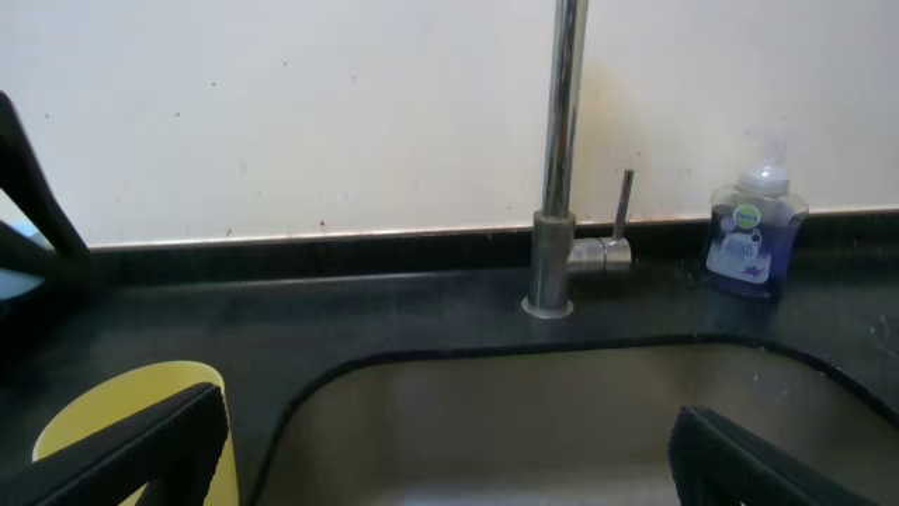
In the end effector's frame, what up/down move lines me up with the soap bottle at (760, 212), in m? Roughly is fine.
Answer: down 0.09
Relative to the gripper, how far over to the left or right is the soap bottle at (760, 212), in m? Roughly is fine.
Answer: right 0.28
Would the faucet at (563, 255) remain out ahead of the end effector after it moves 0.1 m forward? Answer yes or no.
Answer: yes
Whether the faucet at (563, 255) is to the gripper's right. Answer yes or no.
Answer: yes
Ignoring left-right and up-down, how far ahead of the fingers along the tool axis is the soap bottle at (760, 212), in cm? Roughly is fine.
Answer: 33
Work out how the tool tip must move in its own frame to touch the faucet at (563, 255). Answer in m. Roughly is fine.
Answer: right 0.10, down 0.11 and forward 0.29
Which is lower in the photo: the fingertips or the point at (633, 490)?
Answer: the point at (633, 490)
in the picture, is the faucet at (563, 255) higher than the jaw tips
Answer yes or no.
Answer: yes
